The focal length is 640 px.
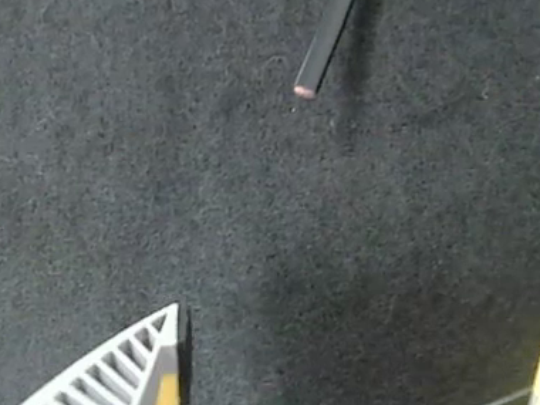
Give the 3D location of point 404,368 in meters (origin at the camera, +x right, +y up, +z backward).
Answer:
(0.029, -0.035, -0.140)

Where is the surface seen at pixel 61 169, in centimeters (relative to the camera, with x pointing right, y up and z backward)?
(-5.3, 0.8, -16.1)

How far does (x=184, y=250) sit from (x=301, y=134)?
0.039 metres

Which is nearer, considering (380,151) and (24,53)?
(380,151)

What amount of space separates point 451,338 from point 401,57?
0.062 metres

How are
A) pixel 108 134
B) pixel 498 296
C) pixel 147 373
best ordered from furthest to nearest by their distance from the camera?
pixel 108 134 > pixel 498 296 > pixel 147 373

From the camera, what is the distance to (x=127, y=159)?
0.158 m

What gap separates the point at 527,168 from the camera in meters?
0.141

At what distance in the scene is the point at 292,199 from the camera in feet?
0.489

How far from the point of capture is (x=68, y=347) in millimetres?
155

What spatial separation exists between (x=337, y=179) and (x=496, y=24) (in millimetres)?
47

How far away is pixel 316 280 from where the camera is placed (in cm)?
14.6

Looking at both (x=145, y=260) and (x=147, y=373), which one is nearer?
(x=147, y=373)

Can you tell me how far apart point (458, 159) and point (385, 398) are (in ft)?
0.175

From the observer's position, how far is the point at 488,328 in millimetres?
138

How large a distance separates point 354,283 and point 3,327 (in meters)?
0.089

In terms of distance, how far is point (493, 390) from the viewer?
137mm

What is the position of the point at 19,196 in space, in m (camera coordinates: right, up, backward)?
(-0.065, 0.002, -0.163)

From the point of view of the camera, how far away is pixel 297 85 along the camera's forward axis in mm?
151

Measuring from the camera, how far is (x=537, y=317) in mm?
137

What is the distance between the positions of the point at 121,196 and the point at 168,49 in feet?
0.126

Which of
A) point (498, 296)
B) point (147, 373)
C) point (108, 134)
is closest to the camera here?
point (147, 373)

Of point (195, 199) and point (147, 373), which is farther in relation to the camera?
point (195, 199)
